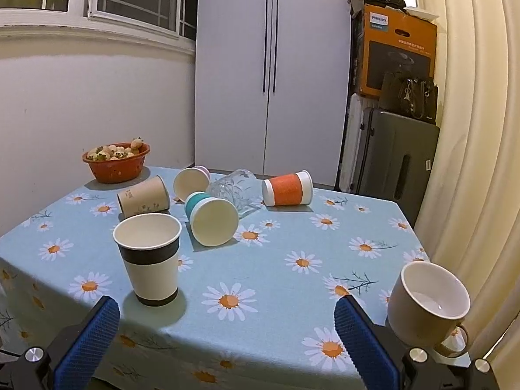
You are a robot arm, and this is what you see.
If an object sitting exactly at the photo's centre swapped places with the tan cup at pixel (x=149, y=196), which way would the tan cup at pixel (x=149, y=196) move, right or left? right
Assuming they are the same real size, which would fill less of this camera's frame, the black-banded white paper cup at pixel (x=146, y=239) or the tan cup at pixel (x=149, y=196)? the tan cup
Does the tan cup at pixel (x=149, y=196) miss out on being the more distant of it and the black-banded white paper cup at pixel (x=146, y=239) from the lens? no
